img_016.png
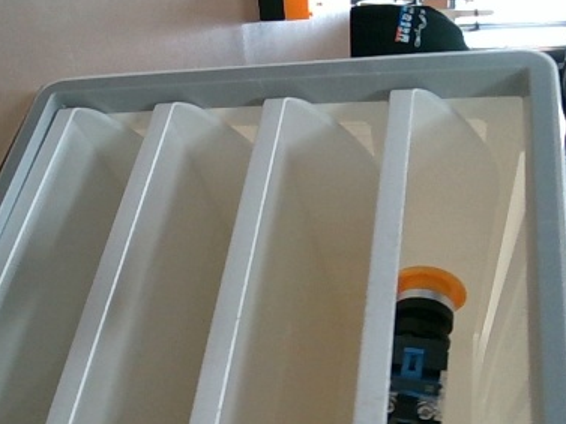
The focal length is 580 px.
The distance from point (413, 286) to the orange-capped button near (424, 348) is 3 centimetres.
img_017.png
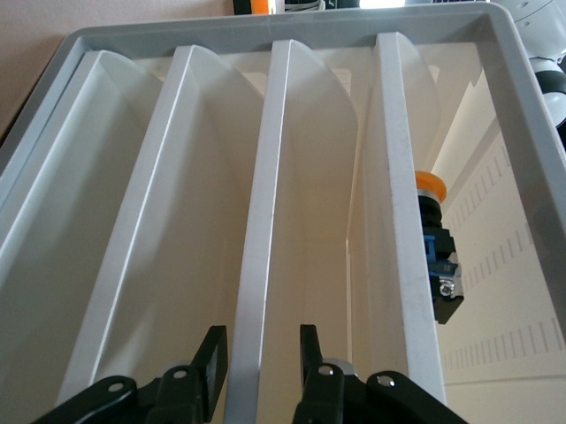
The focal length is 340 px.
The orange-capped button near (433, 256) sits 17 centimetres from the camera.
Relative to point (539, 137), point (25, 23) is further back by 4 centimetres.
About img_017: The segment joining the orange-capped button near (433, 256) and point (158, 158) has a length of 15 centimetres.
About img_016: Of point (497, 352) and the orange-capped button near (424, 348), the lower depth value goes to the orange-capped button near (424, 348).
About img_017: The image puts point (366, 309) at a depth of 21 centimetres.
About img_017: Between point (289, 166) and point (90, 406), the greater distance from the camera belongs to point (289, 166).
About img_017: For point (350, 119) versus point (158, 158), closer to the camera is point (158, 158).
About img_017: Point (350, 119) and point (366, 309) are 14 centimetres apart.
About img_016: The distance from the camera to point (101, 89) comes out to 34 centimetres.
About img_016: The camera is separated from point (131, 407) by 27 centimetres.
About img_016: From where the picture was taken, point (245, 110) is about 33 centimetres away.
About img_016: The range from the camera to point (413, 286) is 27 centimetres.
